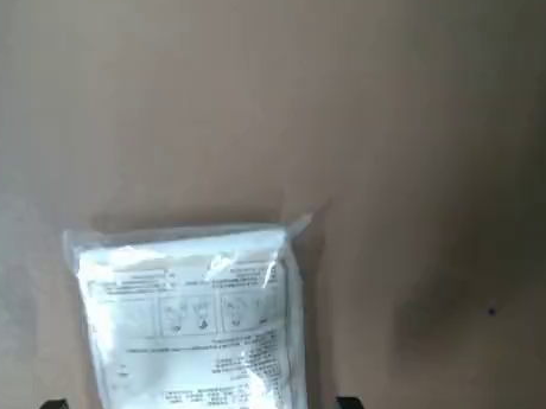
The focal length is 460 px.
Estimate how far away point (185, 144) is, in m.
0.161
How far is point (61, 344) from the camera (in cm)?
18.0
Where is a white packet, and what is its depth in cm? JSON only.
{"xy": [195, 311], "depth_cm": 15.3}
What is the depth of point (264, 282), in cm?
15.0
